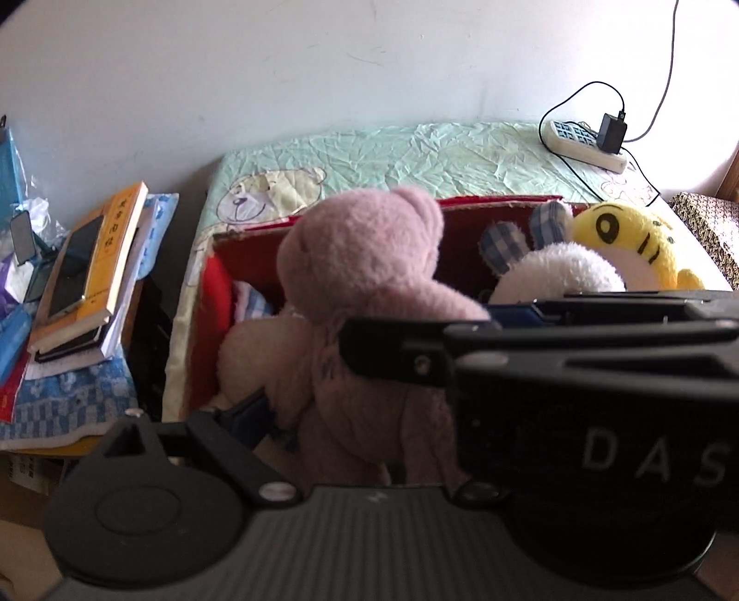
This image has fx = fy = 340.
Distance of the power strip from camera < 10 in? no
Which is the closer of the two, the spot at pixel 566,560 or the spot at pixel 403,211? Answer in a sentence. It's the spot at pixel 566,560.
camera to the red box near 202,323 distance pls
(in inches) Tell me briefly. Looks like 6.1 in.
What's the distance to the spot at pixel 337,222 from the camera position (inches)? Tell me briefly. Estimated at 4.4 in.
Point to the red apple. I don't see the red apple anywhere in the frame.
